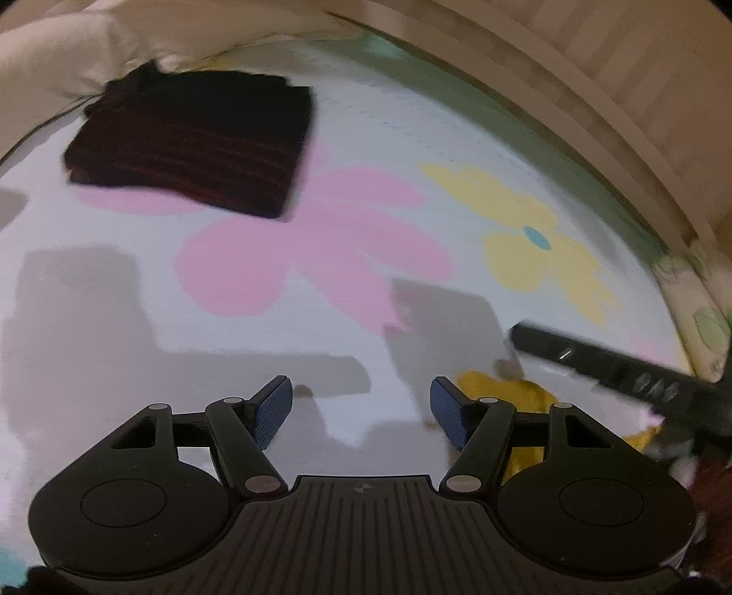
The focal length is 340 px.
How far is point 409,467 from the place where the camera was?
6.27 inches

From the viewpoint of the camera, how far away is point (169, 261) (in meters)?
0.17

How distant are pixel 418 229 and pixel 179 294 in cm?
19.4

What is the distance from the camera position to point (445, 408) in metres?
0.12

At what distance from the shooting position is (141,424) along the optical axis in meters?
0.08

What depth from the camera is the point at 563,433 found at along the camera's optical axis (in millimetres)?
74

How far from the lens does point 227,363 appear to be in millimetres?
154

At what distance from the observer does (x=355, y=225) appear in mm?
250

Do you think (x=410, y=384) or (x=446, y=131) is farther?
(x=446, y=131)

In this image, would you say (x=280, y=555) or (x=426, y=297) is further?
(x=426, y=297)

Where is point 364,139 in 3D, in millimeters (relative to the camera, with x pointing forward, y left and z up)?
(338, 0, 181)

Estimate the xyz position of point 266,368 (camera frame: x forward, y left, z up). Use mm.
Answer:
(161, 48, -30)

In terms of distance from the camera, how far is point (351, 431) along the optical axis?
0.16 meters

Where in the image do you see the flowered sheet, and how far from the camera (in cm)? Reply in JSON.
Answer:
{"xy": [411, 137], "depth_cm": 39.5}

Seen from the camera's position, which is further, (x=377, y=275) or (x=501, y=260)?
(x=501, y=260)

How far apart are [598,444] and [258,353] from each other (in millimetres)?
150

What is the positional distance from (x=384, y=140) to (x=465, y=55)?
58.6 cm

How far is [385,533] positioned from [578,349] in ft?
0.56
